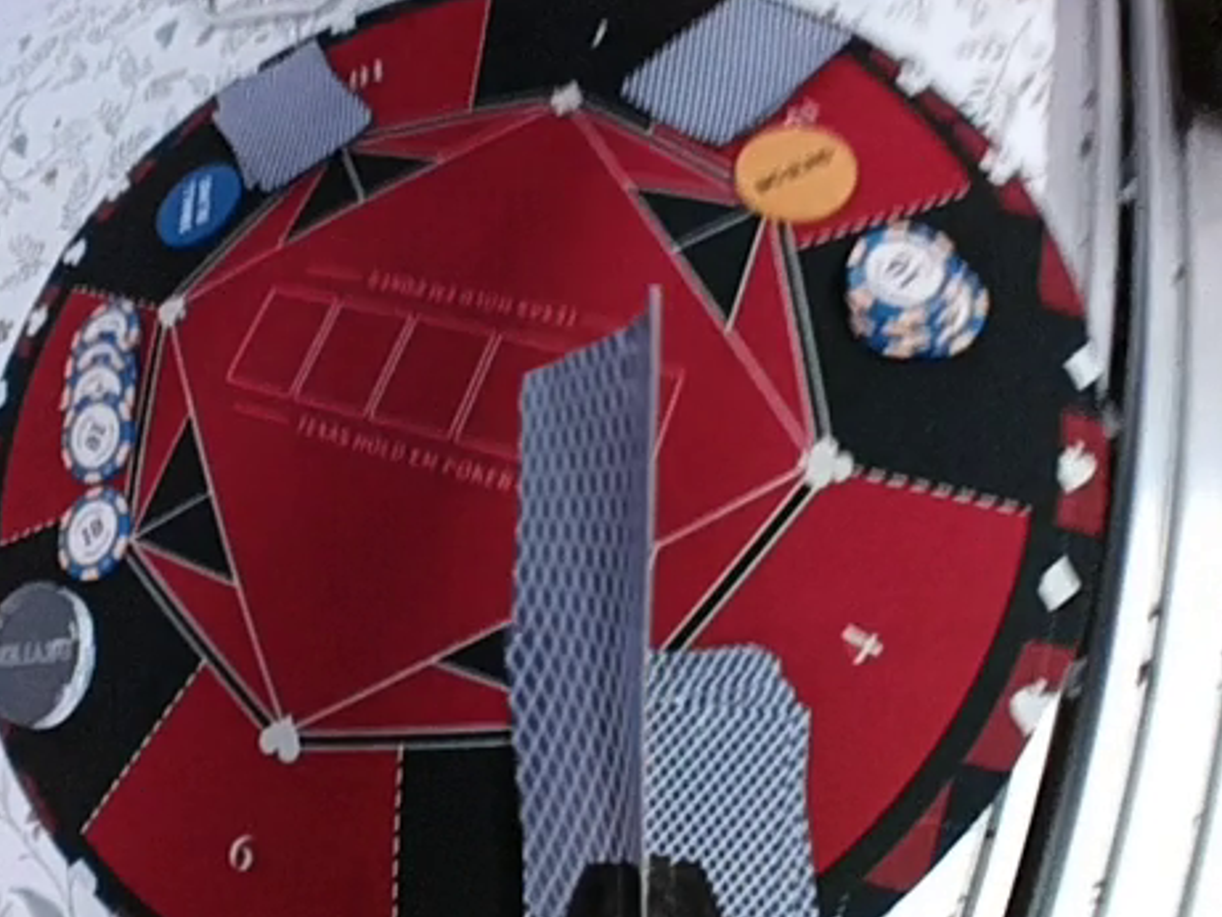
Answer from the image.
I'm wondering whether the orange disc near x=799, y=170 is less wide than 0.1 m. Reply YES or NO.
YES
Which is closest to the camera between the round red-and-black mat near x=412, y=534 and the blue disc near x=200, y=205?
round red-and-black mat
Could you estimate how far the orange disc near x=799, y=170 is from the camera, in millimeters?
345
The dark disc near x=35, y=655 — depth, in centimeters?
29.9
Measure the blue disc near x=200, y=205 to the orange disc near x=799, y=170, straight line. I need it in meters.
0.278
